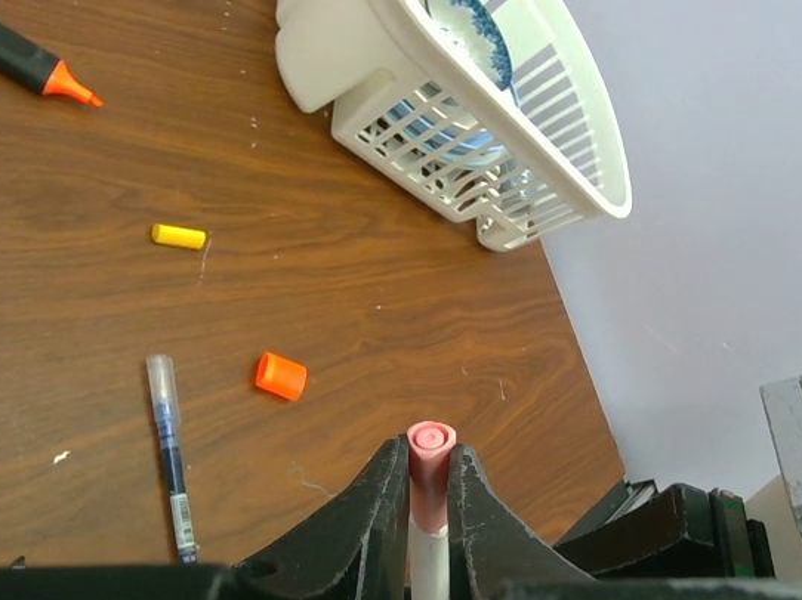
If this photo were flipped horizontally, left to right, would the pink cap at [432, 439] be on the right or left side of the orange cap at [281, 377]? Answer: Left.
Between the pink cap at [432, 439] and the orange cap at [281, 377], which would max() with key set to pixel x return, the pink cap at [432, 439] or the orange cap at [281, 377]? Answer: The pink cap.
